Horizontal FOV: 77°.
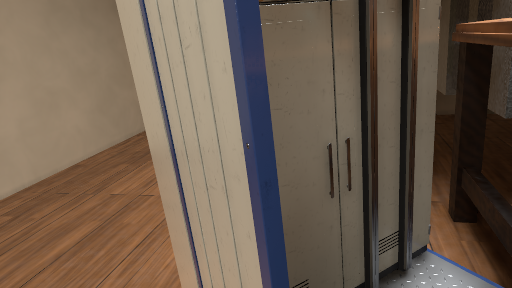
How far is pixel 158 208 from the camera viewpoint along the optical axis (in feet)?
6.369

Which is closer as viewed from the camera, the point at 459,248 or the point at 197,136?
the point at 197,136

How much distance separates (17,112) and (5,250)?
1.277 m

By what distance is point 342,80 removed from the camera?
720 mm

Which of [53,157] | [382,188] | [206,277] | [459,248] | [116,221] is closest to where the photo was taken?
[206,277]

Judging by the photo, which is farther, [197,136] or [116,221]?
[116,221]

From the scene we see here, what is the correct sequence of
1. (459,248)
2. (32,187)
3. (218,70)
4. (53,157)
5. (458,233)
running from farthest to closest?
(53,157) → (32,187) → (458,233) → (459,248) → (218,70)

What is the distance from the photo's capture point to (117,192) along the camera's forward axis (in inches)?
88.65

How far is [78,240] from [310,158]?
4.981ft

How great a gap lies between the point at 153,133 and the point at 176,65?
304 millimetres

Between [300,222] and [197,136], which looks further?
[300,222]

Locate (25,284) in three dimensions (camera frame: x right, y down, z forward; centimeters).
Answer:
(-100.3, 61.1, 140.1)

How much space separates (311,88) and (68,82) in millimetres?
2980

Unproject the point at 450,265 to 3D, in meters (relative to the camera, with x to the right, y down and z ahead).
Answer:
(0.595, 0.372, 0.984)

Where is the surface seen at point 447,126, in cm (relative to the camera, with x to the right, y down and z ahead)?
(164.2, -15.0, 276.0)

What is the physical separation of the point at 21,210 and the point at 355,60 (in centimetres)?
238.1

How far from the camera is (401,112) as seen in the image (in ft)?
2.733

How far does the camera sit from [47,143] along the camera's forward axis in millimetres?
2754

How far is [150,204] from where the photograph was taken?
2.007 m

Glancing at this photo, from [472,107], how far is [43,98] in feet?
9.982

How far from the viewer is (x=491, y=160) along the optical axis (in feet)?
6.627

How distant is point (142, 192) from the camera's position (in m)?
2.199

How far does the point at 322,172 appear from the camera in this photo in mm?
749
